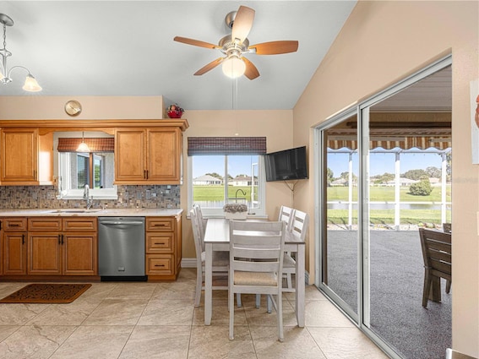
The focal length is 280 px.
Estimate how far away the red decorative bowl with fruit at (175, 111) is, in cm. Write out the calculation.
Edge pixels: (167, 111), (184, 111)
Actual size ≈ 25.4 cm
Size in the image = 184 - 167 = 17 px
Depth = focal length · actual size / size in the image = 280 · 25.4 / 17 = 418.4 cm
